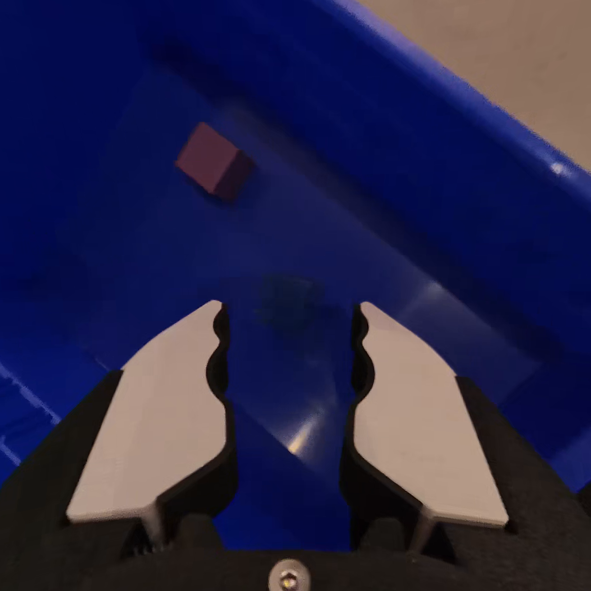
Q1. From where this photo was taken, how far away is the spot at 162,293?
A1. Around 22.1 centimetres

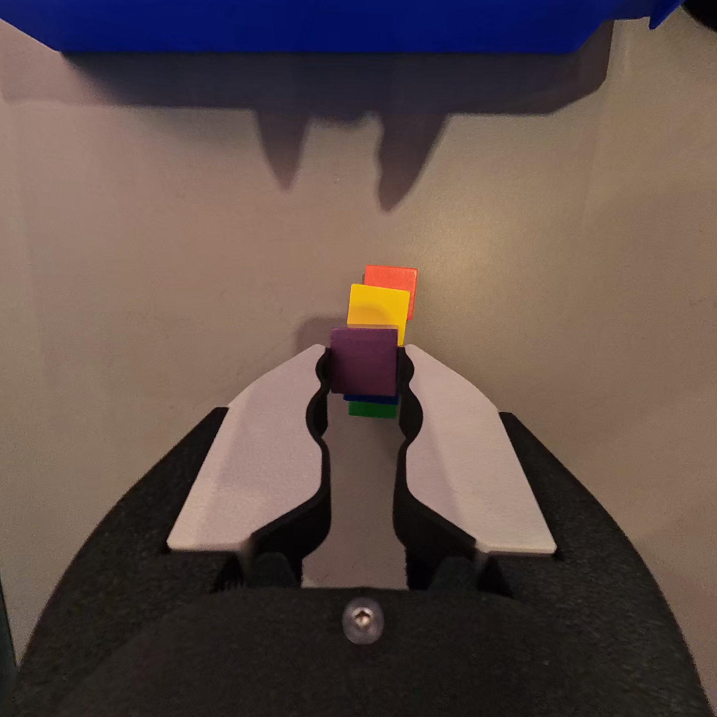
Q2. From where this photo was taken, how far away is the spot at 450,217?
A2. Around 18.9 centimetres

